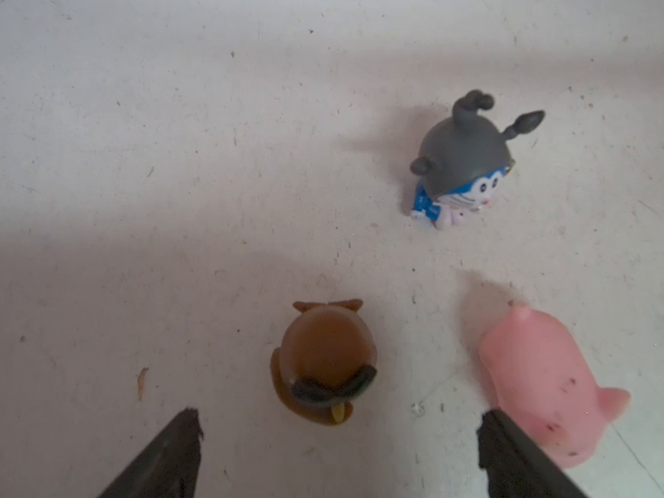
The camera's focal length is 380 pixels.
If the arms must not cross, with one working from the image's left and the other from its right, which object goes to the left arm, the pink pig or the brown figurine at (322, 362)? the brown figurine
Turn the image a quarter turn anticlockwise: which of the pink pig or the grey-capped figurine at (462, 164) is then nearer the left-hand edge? the grey-capped figurine
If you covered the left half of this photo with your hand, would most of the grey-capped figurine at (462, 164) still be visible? yes
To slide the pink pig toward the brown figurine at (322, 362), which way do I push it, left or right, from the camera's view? left
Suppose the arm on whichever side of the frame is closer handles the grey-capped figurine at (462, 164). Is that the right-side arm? yes
